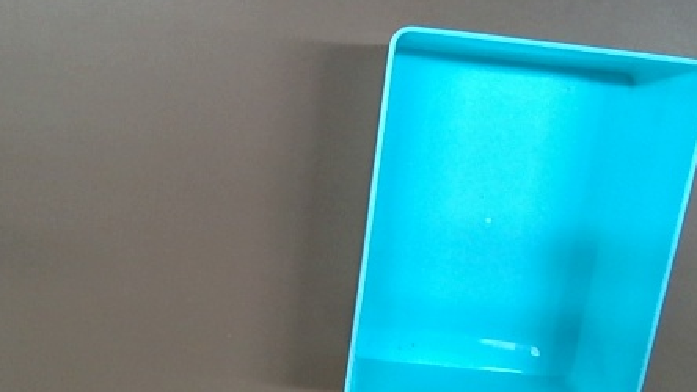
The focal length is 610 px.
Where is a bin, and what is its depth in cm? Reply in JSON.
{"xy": [525, 240], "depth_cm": 56.9}
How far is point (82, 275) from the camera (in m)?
0.583
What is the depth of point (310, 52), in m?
0.538
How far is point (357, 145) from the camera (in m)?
0.554
